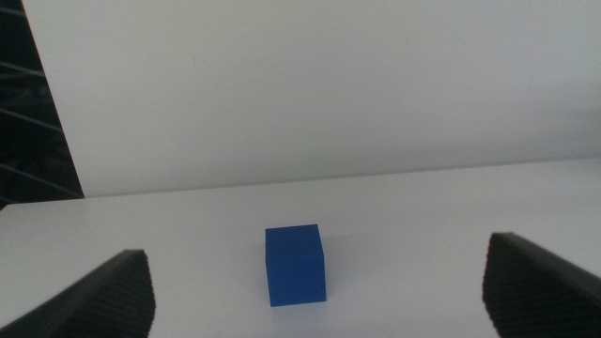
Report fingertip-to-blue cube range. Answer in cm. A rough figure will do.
24 cm
